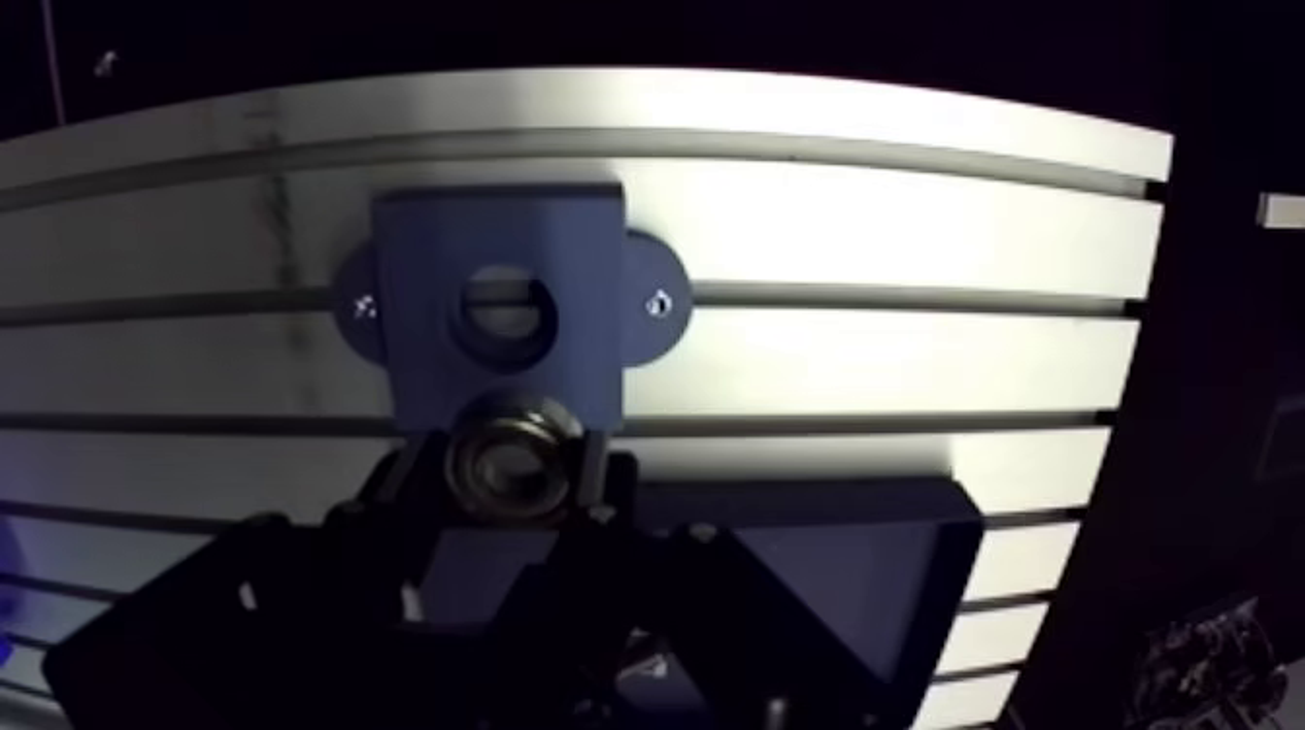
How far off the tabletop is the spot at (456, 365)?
25 mm
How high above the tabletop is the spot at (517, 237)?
23 mm
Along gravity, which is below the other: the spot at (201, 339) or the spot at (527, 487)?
the spot at (201, 339)
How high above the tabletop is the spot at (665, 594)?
136 mm
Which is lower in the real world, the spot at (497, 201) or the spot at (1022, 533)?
the spot at (1022, 533)
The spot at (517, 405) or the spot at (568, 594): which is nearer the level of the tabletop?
the spot at (517, 405)
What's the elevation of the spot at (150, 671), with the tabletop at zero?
167 mm
